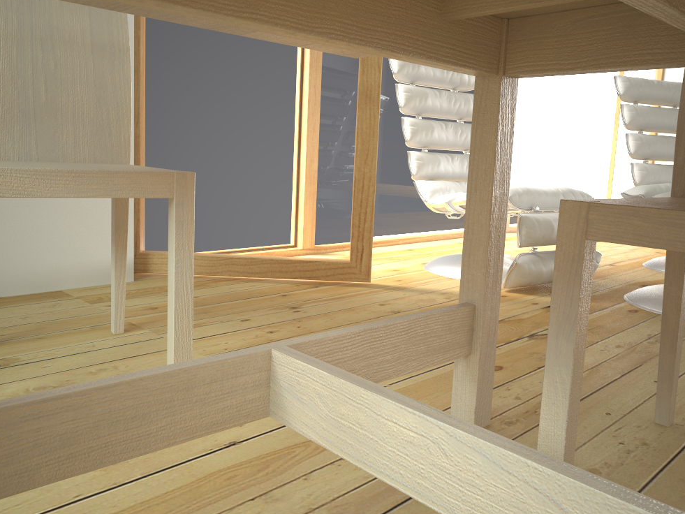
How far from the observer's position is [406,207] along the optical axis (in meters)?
3.54

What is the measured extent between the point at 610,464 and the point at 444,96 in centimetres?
216

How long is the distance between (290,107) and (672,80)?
5320mm

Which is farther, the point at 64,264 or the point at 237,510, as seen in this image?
the point at 64,264

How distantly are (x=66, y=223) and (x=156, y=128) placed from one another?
0.48 m

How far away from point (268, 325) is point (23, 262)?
0.84 meters

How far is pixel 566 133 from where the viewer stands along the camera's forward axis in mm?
4856

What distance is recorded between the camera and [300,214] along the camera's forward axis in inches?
90.7

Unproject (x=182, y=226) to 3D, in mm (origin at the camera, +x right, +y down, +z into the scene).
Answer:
(-309, -59, 1195)

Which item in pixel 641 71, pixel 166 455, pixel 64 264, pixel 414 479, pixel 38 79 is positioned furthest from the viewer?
pixel 641 71

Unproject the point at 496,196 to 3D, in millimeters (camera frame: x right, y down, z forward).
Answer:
(265, -104, 1065)

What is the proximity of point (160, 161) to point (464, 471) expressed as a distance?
1.93 metres

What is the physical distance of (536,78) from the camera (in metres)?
4.39

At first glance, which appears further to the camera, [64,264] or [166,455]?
[64,264]

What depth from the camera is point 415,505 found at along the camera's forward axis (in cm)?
88

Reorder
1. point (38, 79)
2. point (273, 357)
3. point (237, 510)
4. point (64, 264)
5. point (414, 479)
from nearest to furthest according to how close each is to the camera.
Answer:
point (414, 479), point (273, 357), point (237, 510), point (38, 79), point (64, 264)

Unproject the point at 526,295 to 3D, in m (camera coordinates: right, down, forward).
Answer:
(0.69, 0.14, 2.32)

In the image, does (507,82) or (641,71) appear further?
(641,71)

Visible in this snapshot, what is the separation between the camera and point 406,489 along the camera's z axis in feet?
2.11

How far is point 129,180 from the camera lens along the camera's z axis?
1.13 meters

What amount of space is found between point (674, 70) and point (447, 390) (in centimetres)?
604

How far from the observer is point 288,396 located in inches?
30.7

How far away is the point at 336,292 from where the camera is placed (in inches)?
87.1
